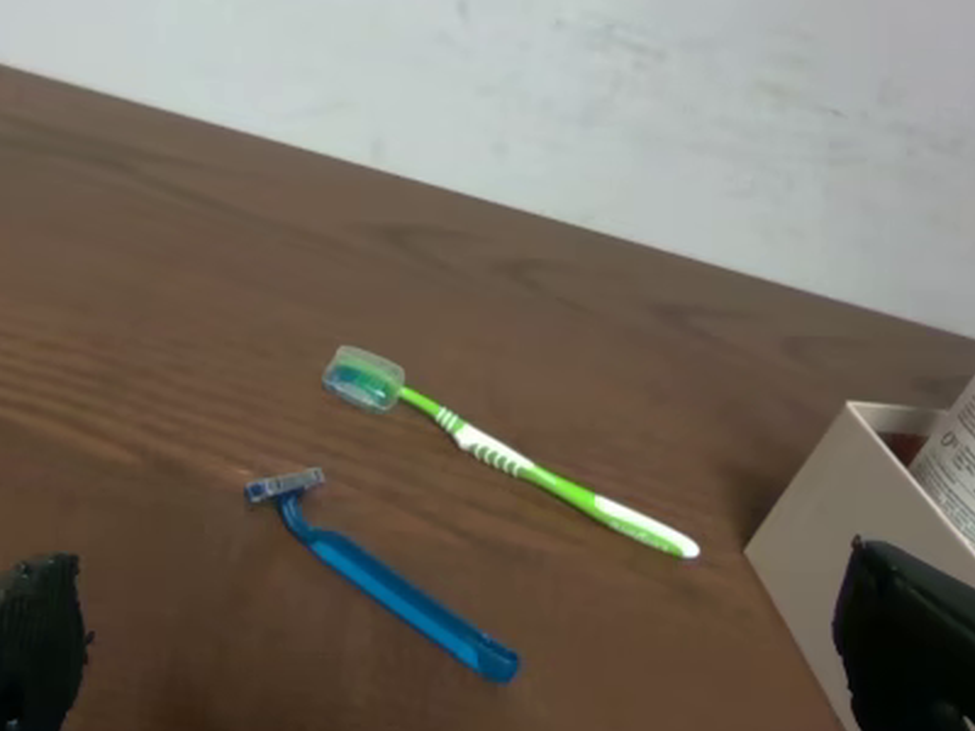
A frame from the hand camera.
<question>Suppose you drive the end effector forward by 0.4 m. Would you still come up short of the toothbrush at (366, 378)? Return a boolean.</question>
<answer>False</answer>
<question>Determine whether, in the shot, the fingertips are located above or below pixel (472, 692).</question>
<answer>Above</answer>
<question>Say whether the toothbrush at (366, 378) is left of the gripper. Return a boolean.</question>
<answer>True</answer>
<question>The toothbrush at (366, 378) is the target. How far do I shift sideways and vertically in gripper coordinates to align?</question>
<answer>Left 0.036 m / down 0.123 m</answer>
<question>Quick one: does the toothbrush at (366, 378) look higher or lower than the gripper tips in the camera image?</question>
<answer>Higher</answer>
